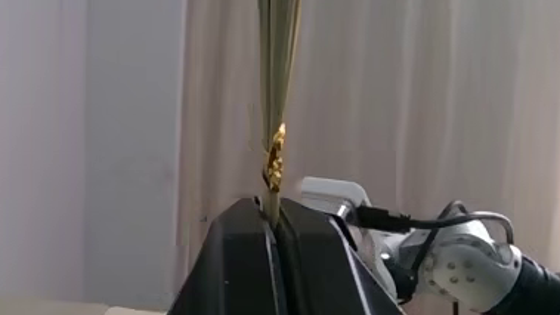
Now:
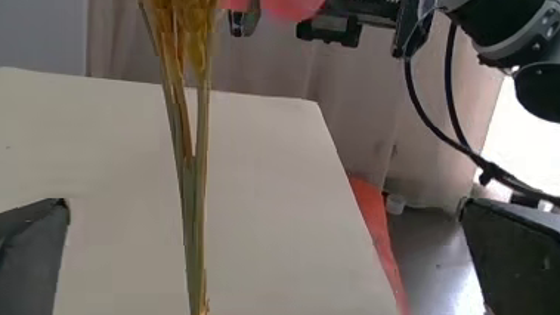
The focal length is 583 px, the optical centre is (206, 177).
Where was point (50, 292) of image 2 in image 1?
on the gripper
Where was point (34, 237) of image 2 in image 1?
on the gripper
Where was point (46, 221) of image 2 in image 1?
on the gripper
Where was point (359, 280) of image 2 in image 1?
out of view
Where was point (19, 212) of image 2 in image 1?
on the gripper
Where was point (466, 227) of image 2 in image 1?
on the gripper
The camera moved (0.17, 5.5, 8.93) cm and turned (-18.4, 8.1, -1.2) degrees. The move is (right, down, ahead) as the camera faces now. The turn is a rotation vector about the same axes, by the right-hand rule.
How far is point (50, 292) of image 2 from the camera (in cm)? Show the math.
Same point in image 1: it moves with the camera, so can't triangulate
Estimated depth ≈ 9.1 cm
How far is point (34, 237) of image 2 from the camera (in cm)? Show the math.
Same point in image 1: it moves with the camera, so can't triangulate
Estimated depth ≈ 8.3 cm
